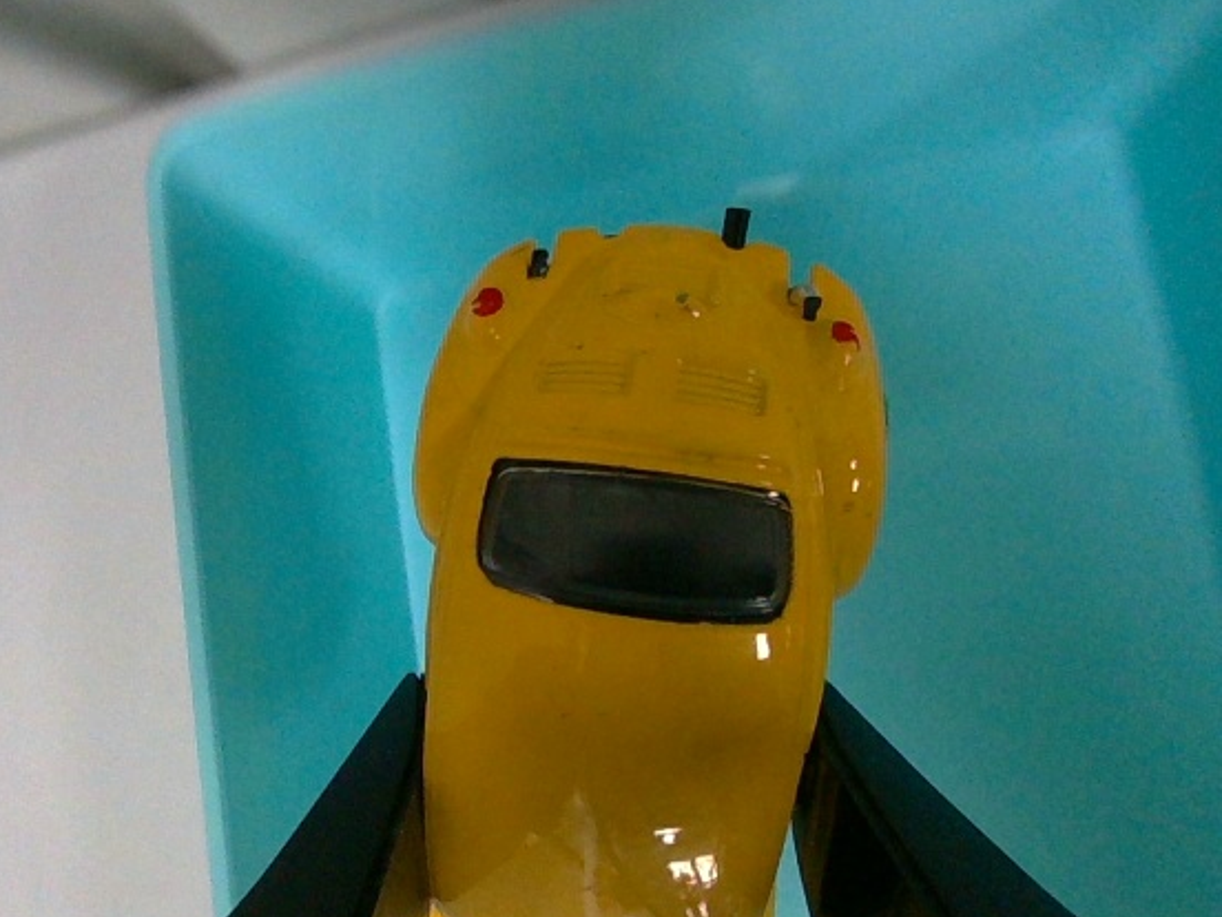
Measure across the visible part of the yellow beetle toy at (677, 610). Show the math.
True size ≈ 3.5 cm
Endpoints: (430, 610), (831, 610)
Apparent size = 831 − 430 = 401 px
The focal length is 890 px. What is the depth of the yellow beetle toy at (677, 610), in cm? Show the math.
Depth = focal length × true size / apparent size = 890 × 3.5 / 401 = 7.8 cm
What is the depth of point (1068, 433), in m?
0.237
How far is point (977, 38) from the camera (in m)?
0.185
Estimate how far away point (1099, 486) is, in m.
0.233
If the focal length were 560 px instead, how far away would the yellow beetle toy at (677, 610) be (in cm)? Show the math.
Depth = focal length × true size / apparent size = 560 × 3.5 / 401 = 4.9 cm
